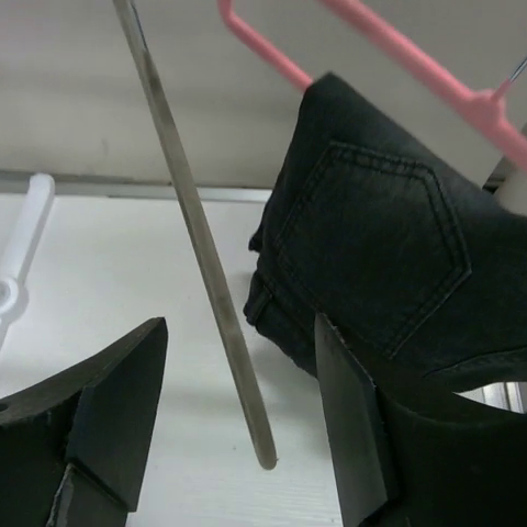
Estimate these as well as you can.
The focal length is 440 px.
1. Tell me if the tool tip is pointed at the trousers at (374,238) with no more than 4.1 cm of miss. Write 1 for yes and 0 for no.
0
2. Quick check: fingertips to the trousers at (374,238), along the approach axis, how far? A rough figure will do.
About 9 cm.
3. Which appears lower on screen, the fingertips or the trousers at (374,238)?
The fingertips.
